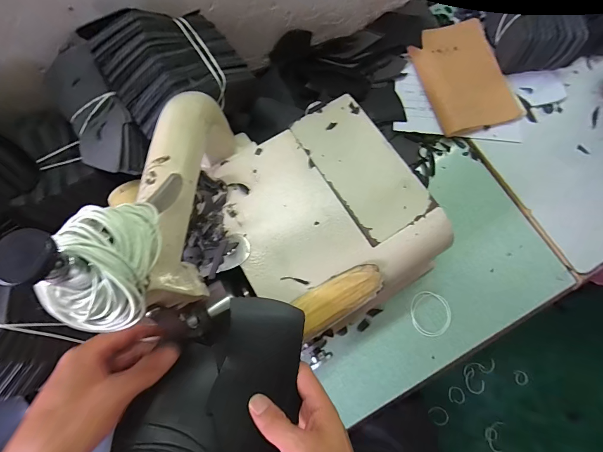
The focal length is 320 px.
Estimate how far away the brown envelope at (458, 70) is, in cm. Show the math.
Endpoints: (438, 27), (485, 128)
Real size ≈ 19.3 cm
Size in pixels = sqrt((485 - 438)^2 + (128 - 27)^2) = 111 px
Distance = focal length * real size / size in pixels = 320 * 19.3 / 111 = 55.6 cm
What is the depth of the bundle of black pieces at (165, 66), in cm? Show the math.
Endpoints: (77, 32), (253, 98)
Real size ≈ 20.5 cm
Size in pixels = sqrt((253 - 77)^2 + (98 - 32)^2) = 188 px
Distance = focal length * real size / size in pixels = 320 * 20.5 / 188 = 34.9 cm
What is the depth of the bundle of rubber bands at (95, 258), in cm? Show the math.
Endpoints: (95, 205), (95, 332)
Real size ≈ 6.7 cm
Size in pixels = 332 - 205 = 127 px
Distance = focal length * real size / size in pixels = 320 * 6.7 / 127 = 16.9 cm
